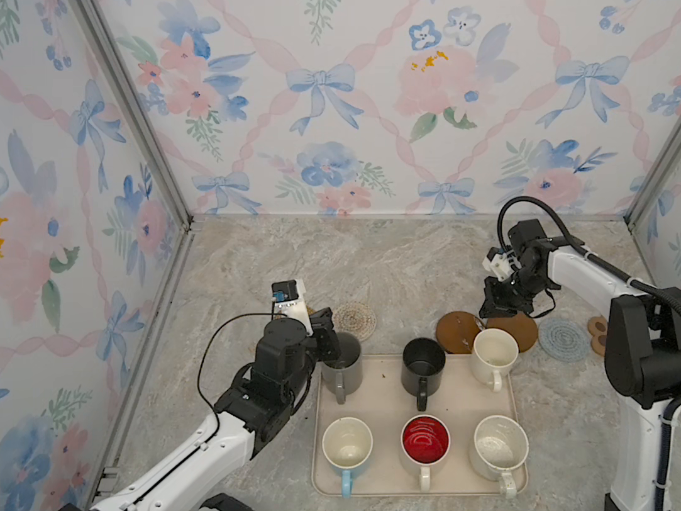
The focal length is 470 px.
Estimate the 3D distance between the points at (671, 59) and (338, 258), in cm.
81.6
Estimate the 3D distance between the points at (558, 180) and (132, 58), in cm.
99.1
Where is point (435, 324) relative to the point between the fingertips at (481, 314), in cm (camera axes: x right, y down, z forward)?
-9.6, 2.3, 2.6
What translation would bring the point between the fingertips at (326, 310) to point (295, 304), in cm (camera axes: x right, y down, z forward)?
-3.6, -2.0, -10.8
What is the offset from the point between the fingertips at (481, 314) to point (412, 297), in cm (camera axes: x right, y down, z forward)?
-14.4, -3.3, 7.3
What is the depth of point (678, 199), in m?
1.095
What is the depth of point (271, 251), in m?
1.163
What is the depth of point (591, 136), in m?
1.075
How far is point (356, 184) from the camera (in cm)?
118.8
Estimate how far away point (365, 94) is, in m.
1.000
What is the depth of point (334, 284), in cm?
109.8
